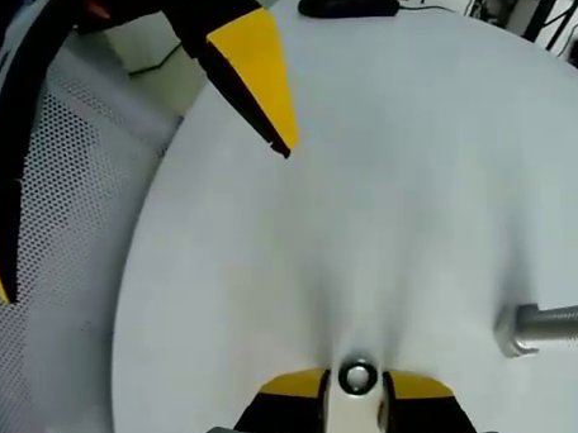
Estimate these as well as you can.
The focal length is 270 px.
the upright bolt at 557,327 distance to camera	2.4 inches
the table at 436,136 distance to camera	6.1 inches
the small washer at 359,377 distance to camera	4.2 inches
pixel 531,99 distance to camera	6.3 inches
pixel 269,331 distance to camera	5.0 inches
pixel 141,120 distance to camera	7.0 inches
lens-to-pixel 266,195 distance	6.1 inches
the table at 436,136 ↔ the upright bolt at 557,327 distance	5.4 inches
